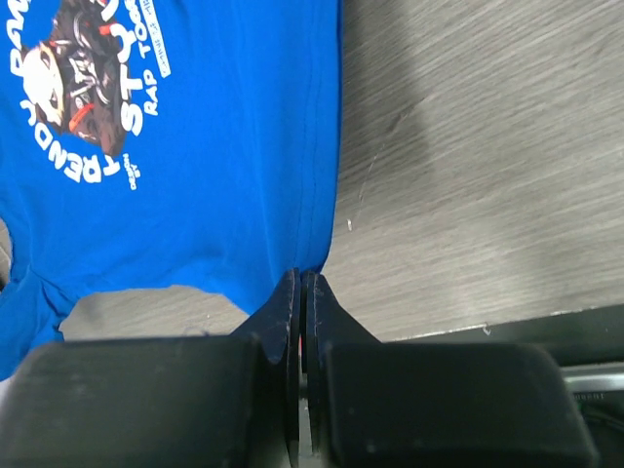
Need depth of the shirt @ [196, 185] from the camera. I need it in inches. 13.1 in
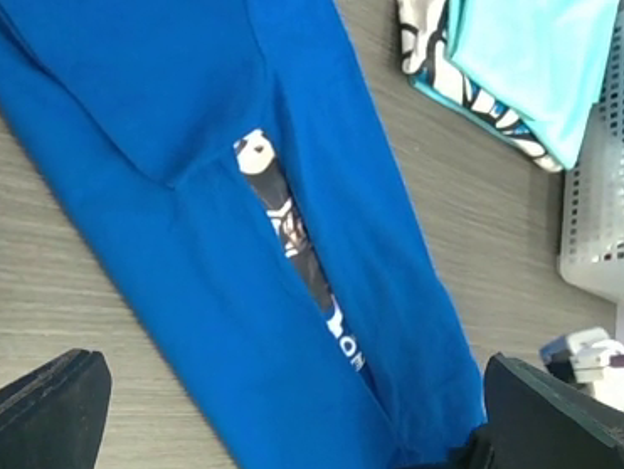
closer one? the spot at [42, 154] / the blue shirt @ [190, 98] The spot at [42, 154]
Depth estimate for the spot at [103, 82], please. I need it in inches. 13.3 in
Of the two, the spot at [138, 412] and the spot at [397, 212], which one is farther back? The spot at [397, 212]
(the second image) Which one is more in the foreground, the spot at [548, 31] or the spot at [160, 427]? The spot at [160, 427]
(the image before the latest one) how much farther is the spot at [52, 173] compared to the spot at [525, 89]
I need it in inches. 9.1 in
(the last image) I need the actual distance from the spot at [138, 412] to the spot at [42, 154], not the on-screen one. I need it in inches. 5.5 in
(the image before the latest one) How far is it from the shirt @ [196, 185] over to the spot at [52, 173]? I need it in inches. 9.1 in
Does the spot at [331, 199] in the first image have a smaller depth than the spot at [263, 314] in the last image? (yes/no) Yes
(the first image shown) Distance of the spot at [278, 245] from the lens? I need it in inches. 10.6 in
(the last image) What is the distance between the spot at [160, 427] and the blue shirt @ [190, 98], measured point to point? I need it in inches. 7.1 in
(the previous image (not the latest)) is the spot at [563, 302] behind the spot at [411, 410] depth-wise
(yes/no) Yes
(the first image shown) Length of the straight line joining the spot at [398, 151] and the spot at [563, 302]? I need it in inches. 5.4 in
